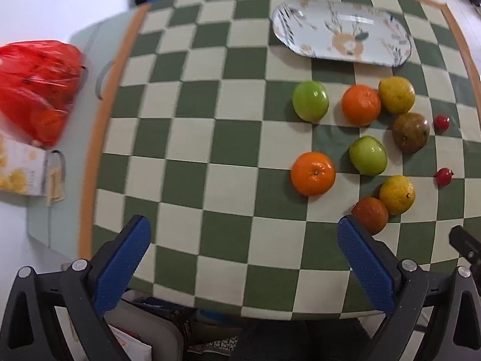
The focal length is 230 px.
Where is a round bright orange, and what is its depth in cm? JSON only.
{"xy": [312, 171], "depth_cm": 29.1}
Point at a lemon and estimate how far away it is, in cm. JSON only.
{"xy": [397, 193], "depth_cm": 25.5}
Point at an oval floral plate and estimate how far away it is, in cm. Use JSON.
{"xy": [333, 30], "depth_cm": 36.7}
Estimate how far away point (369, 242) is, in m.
0.084
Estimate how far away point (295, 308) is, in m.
0.280
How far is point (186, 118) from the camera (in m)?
0.387
